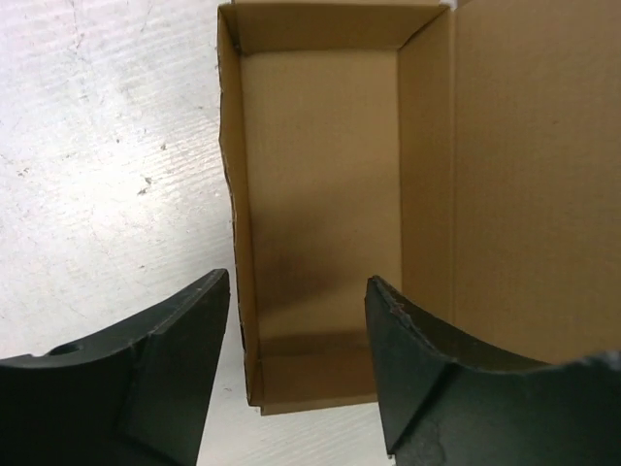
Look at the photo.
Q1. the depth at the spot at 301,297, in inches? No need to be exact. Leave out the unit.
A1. 9

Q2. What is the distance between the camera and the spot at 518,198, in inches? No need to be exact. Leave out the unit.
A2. 5

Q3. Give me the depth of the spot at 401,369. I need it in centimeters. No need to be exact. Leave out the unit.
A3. 9

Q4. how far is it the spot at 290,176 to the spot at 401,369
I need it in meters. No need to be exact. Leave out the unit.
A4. 0.14

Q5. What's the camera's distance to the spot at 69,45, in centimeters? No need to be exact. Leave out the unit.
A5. 19

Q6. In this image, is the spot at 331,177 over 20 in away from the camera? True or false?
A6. false

